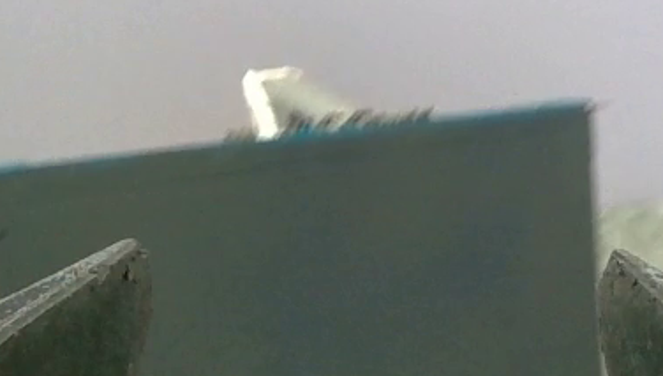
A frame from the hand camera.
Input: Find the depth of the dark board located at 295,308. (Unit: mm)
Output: 495 mm
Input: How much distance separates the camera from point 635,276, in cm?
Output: 12.6 cm
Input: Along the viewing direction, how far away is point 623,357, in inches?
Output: 5.2 in
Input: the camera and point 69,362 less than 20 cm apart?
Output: yes
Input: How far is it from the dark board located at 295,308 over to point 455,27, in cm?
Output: 43.2 cm
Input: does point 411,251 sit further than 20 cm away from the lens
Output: yes
